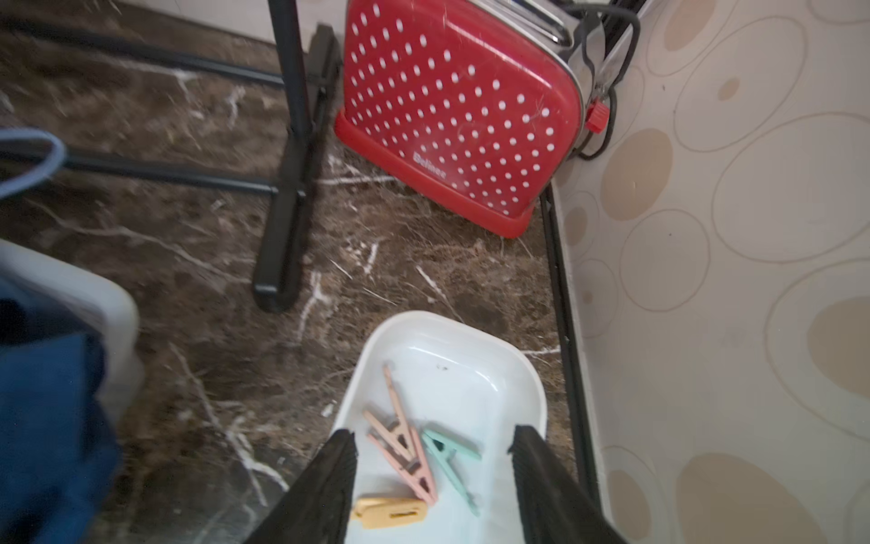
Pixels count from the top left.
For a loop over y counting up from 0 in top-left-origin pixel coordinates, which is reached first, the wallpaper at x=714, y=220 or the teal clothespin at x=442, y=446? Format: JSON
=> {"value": "the wallpaper"}
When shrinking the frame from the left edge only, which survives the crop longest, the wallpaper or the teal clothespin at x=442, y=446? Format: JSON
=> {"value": "the wallpaper"}
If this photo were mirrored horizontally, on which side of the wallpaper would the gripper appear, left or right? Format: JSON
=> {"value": "right"}
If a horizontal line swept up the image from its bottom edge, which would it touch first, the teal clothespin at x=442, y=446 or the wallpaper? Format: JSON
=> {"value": "the teal clothespin"}
